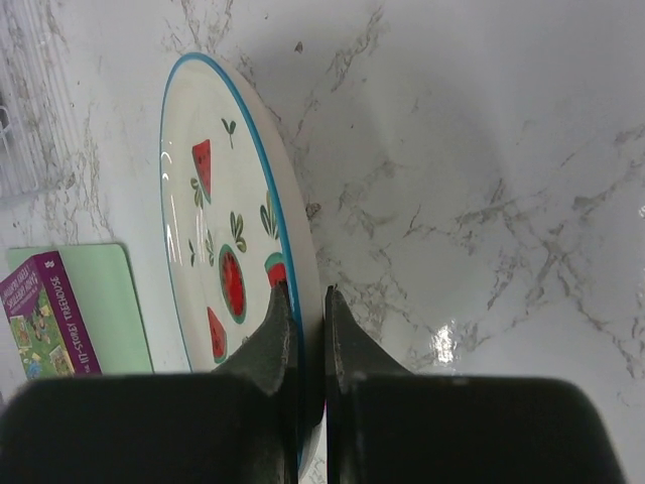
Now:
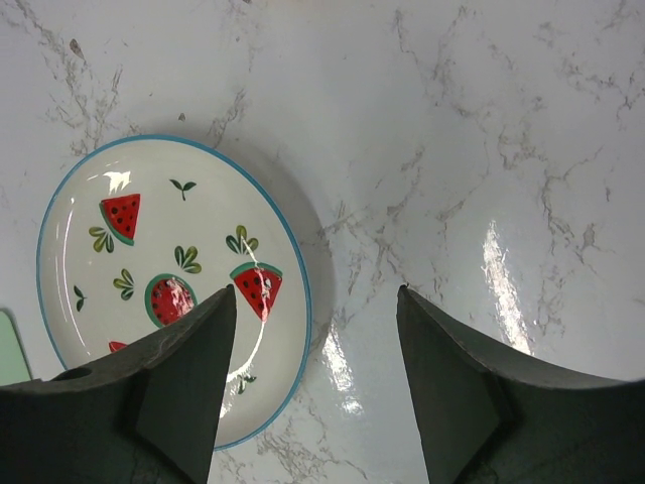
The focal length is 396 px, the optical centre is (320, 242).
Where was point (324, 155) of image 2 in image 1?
[485, 109]
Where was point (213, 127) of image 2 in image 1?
[335, 62]
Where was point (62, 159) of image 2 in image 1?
hidden
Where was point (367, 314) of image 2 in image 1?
[509, 340]
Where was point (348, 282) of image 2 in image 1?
[489, 293]
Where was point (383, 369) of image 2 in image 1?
hidden
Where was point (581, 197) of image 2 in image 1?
out of view
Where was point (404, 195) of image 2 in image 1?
[610, 182]
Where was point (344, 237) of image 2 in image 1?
[495, 231]
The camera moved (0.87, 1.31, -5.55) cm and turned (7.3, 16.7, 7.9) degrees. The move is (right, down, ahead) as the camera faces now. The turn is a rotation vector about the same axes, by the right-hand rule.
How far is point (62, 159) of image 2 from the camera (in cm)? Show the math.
Match in image 1: hidden, so can't triangulate
Depth by eye ≈ 28.1 cm
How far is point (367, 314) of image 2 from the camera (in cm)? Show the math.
Match in image 1: (509, 340)
Lens distortion: small
Corrected for the turn = (509, 340) rotated by (-7.3, -16.7, -7.9) degrees = (400, 366)
Disparity in y = 366 − 314 = 52 px
Pixels from centre = 366 − 242 = 124 px
Depth = (focal length × move down − pixels from centre × move ahead) ÷ disparity = (396 × 1.31 − 124 × (-5.55)) ÷ 52 = (518.76 − (-688.2)) ÷ 52 = 1206.96 ÷ 52 = 23.2 cm
